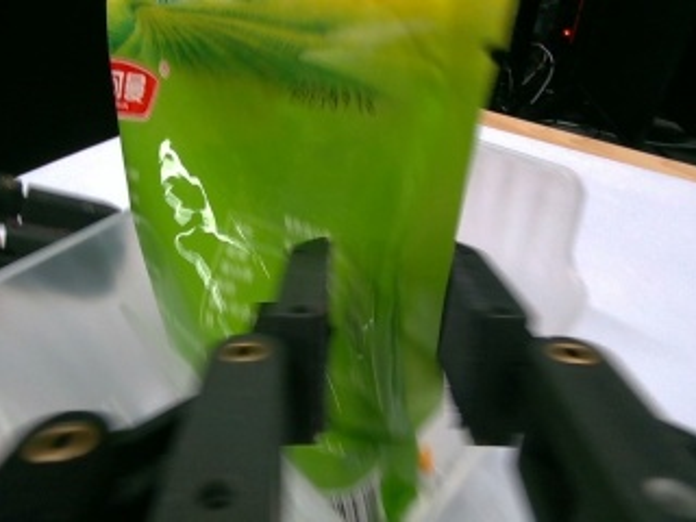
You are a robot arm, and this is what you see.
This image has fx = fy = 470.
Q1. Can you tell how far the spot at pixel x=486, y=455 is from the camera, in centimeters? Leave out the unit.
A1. 19.2

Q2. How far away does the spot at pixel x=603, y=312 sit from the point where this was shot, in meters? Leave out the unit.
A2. 0.249

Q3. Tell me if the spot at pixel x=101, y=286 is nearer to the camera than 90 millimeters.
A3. No

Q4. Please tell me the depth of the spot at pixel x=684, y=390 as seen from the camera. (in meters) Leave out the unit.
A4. 0.212

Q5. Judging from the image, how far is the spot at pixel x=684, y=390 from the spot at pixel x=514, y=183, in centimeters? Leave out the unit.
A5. 12.1

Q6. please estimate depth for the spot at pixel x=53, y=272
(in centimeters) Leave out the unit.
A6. 15.8

